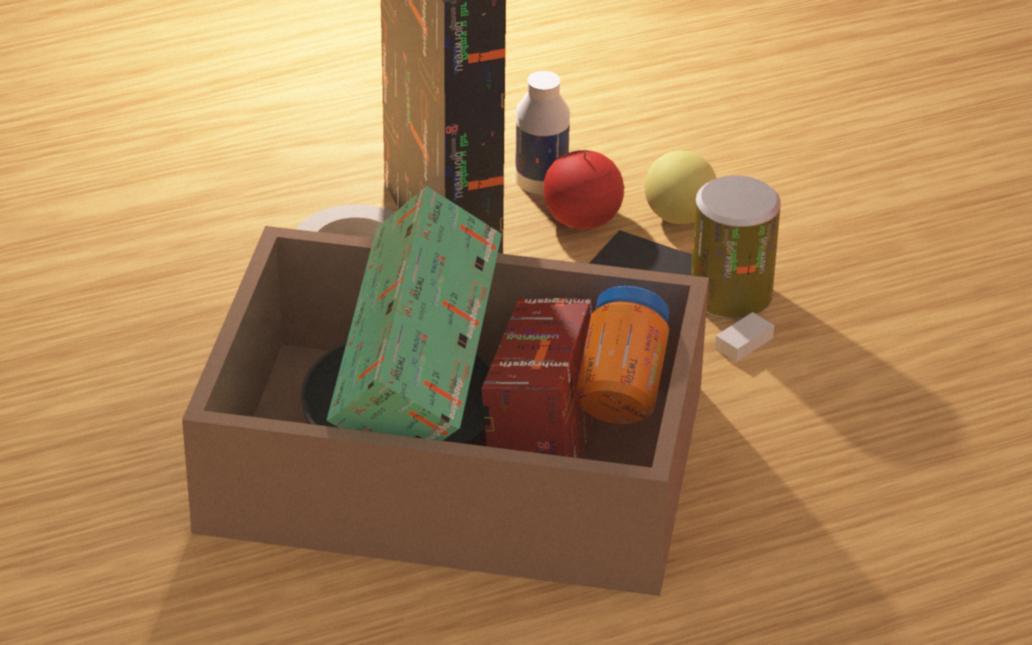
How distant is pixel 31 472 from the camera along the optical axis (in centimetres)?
222.6

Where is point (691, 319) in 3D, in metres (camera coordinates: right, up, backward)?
(0.143, 0.002, -2.203)

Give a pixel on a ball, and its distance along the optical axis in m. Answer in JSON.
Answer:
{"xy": [676, 185], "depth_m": 2.465}

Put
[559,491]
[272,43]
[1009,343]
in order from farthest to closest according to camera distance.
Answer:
[272,43], [1009,343], [559,491]

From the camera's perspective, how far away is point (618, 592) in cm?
212.3

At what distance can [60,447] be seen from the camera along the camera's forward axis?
2.252 m

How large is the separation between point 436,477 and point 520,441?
3.28 inches

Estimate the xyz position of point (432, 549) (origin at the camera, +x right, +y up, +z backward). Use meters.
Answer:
(-0.066, -0.179, -2.134)

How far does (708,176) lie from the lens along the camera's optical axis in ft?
8.120

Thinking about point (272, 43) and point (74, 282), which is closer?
point (74, 282)

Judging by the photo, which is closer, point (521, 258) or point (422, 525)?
point (422, 525)

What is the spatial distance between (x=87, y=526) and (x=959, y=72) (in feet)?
3.435

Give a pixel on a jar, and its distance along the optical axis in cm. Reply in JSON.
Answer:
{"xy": [623, 355], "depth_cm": 215.1}

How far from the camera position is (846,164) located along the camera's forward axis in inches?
101.97

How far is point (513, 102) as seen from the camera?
2667 mm

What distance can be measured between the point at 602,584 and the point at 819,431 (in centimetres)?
26.9

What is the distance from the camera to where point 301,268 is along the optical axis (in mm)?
2301

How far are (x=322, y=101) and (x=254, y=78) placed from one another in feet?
0.265

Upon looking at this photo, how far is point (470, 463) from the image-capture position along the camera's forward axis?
207.1 centimetres
